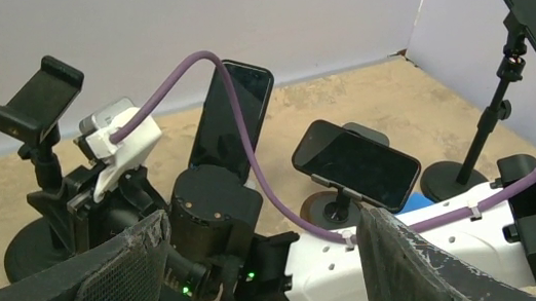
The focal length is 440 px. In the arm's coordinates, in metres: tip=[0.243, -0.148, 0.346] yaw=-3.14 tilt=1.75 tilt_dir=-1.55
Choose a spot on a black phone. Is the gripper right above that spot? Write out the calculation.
Black phone: pixel (218, 150)
Going straight down, the gripper lands: below the image
Error right in the image: about -0.060 m
Error up in the image: about 0.319 m
Image right, in the arm's axes = (cos(yaw), sin(yaw)) = (cos(-3.14), sin(-3.14)) = (-1.000, -0.002)
Image up, in the arm's axes = (-sin(yaw), cos(yaw)) = (0.002, -1.000)
Move = error right * image right + error up * image up = -0.060 * (-1.000, -0.002) + 0.319 * (0.002, -1.000) = (0.061, -0.319) m
New position = tip + move = (0.243, -0.148) + (0.061, -0.319) = (0.304, -0.467) m
Length of the move = sqrt(0.061^2 + (-0.319)^2) = 0.325 m
Lined up (within 0.02 m)? 0.325 >= 0.02, so no
